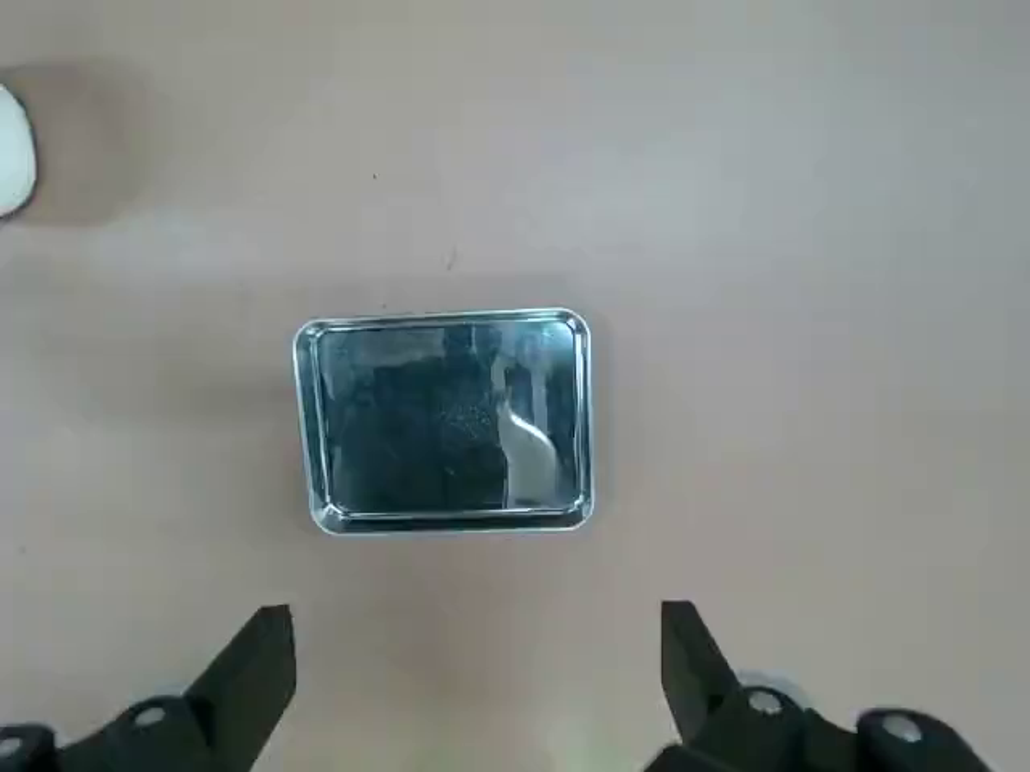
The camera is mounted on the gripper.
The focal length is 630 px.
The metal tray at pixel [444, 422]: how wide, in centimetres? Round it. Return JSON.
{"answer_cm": 27}
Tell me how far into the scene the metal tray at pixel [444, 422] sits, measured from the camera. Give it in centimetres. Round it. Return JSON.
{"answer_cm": 58}
